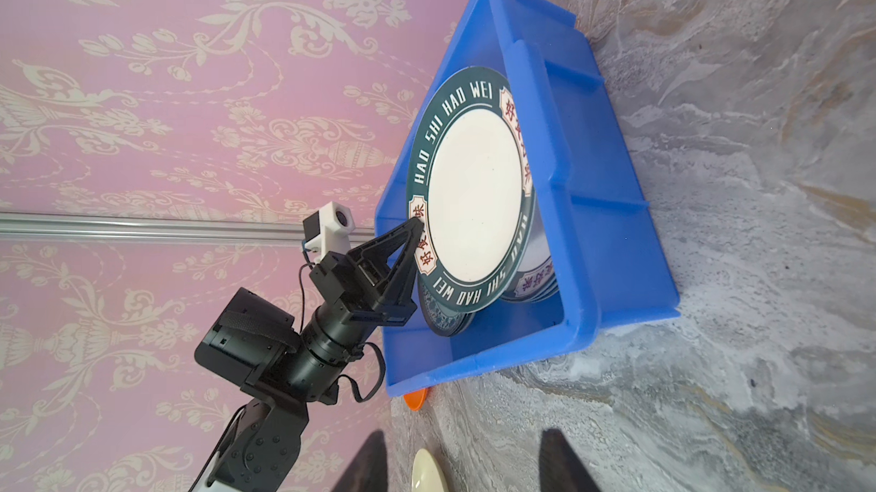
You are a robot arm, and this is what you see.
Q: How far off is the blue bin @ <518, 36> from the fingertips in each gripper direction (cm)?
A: right 3.8 / up 9.4 / forward 19.4
